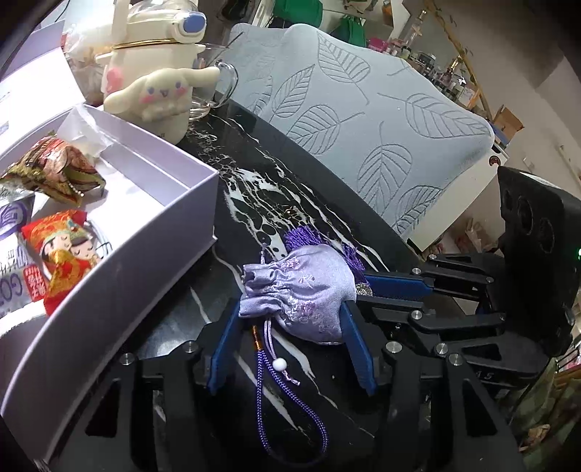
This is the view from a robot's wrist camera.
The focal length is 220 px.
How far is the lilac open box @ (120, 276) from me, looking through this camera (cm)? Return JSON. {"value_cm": 7.2}
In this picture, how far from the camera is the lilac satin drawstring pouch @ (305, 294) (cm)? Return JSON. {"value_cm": 10.8}
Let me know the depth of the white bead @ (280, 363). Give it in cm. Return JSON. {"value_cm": 11.3}
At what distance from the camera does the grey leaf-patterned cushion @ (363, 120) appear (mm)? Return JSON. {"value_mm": 323}
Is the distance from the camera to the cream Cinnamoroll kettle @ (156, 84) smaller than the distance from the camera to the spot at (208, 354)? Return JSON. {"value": false}
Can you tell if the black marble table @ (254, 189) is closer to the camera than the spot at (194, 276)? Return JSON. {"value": false}
